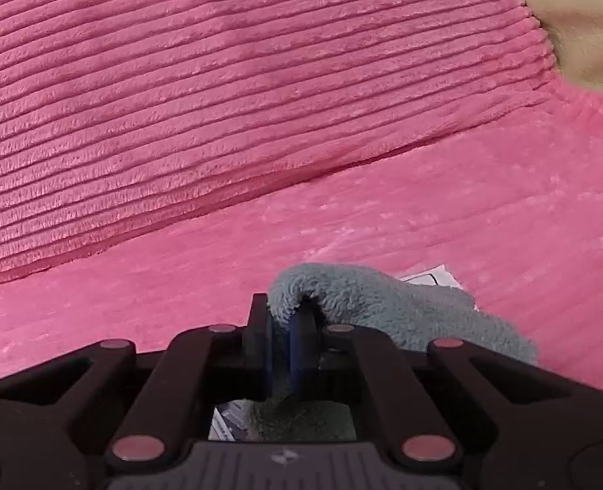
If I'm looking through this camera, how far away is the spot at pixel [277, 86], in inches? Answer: 19 inches.
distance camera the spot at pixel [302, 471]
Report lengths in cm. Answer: 6 centimetres.
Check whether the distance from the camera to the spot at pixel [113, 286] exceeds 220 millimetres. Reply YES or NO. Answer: YES.
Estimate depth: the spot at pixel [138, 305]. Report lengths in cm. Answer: 38 centimetres.
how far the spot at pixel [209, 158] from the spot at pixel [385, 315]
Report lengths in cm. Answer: 39 centimetres.
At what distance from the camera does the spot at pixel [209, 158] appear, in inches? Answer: 19 inches.
